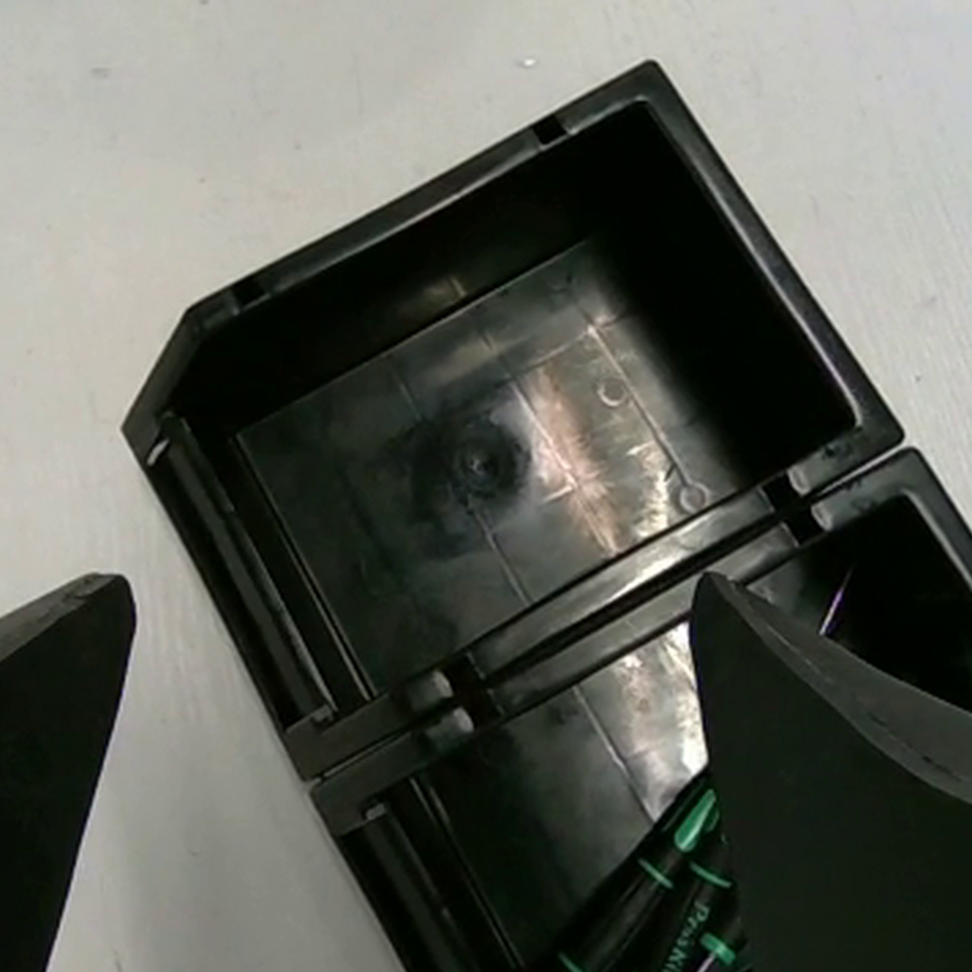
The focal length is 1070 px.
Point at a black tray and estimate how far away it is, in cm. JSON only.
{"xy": [456, 450], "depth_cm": 34.4}
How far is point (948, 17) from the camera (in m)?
0.364
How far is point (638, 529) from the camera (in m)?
0.336
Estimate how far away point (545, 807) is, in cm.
32.3
